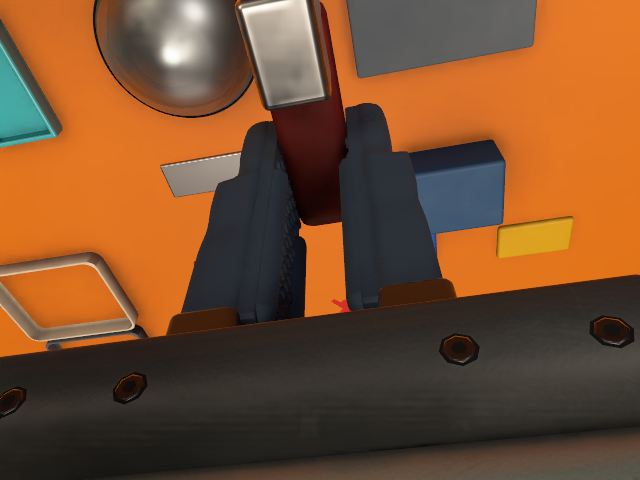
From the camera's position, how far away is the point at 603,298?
0.063 m

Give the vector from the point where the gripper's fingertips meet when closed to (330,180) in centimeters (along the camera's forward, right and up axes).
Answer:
(-1.5, 0.2, -1.0)

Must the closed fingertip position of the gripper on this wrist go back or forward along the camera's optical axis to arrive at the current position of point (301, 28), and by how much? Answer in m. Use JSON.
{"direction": "back", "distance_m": 0.052}

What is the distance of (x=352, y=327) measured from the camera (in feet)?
0.219

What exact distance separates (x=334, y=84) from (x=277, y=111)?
1.5 centimetres

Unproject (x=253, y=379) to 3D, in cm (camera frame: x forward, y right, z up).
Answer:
(6.4, -0.9, -1.8)

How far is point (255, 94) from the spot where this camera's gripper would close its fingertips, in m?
0.203

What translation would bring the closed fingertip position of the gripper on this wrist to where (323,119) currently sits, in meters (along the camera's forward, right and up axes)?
(-0.027, 0.000, 0.004)

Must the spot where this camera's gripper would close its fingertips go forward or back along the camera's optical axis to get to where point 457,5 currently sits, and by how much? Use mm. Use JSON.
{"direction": "forward", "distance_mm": 141}

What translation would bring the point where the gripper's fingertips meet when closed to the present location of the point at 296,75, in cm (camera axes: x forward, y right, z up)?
(-4.5, -0.5, 0.9)

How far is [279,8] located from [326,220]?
0.063 meters

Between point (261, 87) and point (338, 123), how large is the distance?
26 millimetres

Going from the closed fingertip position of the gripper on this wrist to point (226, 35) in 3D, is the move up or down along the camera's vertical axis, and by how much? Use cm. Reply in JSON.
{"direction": "up", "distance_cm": 9.1}

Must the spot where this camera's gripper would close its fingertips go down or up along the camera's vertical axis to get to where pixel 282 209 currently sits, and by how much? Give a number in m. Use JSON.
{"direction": "down", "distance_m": 0.019}

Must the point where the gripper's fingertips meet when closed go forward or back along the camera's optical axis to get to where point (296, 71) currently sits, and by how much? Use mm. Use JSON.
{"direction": "back", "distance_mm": 46}

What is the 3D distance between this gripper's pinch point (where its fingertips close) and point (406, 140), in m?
0.221

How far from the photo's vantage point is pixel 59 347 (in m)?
0.511

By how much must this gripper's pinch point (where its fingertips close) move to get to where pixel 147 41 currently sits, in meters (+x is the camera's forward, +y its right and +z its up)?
(0.127, -0.097, 0.085)

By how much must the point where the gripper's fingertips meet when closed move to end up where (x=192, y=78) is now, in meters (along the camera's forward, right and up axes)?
(0.142, -0.076, 0.069)

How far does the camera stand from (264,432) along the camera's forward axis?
0.058m
